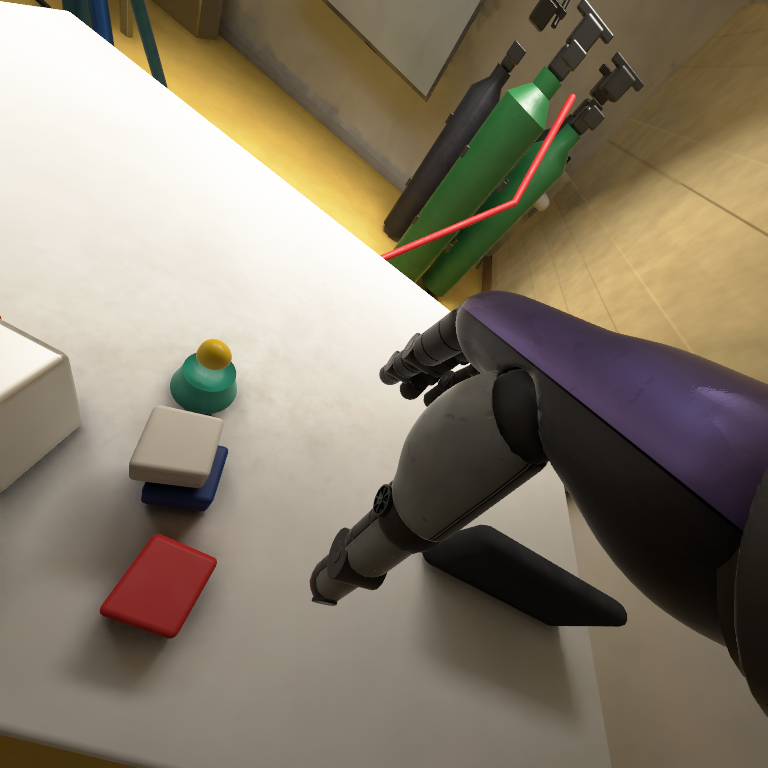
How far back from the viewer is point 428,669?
56.5 cm

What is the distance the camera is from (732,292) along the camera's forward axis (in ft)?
4.22

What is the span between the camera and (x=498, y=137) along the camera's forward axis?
75.23 inches

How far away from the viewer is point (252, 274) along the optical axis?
0.81m

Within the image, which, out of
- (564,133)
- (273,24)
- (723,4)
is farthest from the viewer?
(273,24)

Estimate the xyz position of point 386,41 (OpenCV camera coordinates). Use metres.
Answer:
(0.022, -3.067, 2.863)

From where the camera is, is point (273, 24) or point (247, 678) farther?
point (273, 24)

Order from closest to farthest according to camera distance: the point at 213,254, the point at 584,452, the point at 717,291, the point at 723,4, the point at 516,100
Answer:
1. the point at 584,452
2. the point at 213,254
3. the point at 717,291
4. the point at 516,100
5. the point at 723,4

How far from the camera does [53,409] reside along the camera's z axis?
38.4 cm

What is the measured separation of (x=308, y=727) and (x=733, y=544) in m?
0.60

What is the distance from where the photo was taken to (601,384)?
94 millimetres

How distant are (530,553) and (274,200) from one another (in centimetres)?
118.7

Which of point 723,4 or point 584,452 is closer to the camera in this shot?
point 584,452

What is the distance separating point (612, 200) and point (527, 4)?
1.95 meters

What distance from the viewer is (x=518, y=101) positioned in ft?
5.90

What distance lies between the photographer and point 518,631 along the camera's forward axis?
0.71 meters

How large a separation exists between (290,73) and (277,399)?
4406mm

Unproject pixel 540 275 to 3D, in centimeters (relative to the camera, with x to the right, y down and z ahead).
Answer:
(133.1, -92.2, 271.8)

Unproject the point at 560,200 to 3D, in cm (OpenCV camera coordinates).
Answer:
(179.5, -186.6, 325.2)

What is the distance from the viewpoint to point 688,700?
0.86 m

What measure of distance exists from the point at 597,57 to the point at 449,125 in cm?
175.0

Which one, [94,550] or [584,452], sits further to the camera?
[94,550]

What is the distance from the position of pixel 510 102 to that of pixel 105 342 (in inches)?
91.63
